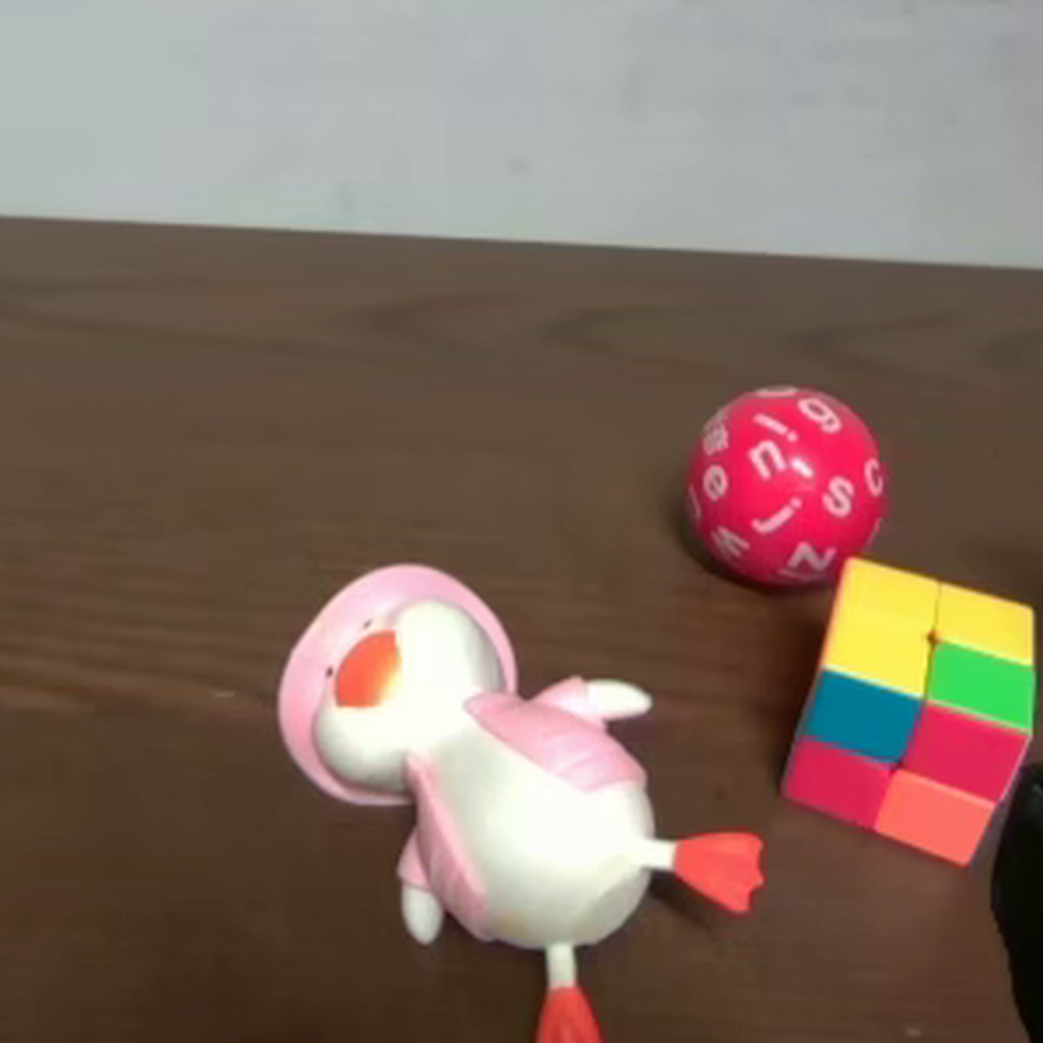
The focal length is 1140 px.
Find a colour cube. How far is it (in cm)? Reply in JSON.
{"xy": [908, 750], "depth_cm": 27.8}
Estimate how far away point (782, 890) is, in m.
0.281
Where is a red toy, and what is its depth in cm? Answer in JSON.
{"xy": [785, 477], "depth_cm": 34.5}
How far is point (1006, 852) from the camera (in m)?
0.095
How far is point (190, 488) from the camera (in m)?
0.412
